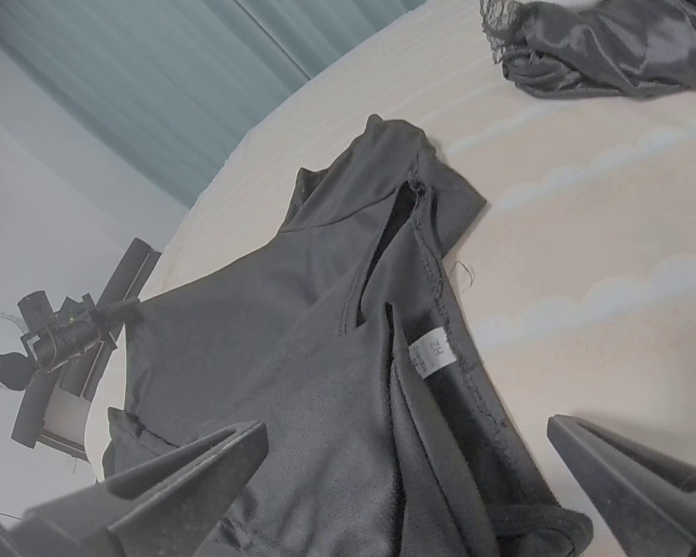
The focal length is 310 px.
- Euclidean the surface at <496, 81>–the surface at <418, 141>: 11.6 centimetres
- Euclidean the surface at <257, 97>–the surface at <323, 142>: 140.3 centimetres
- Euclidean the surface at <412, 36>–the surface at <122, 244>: 237.3 centimetres
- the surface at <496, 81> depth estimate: 23.1 centimetres
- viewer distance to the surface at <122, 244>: 205.2 centimetres
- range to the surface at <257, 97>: 151.7 centimetres
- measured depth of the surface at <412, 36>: 53.9 centimetres
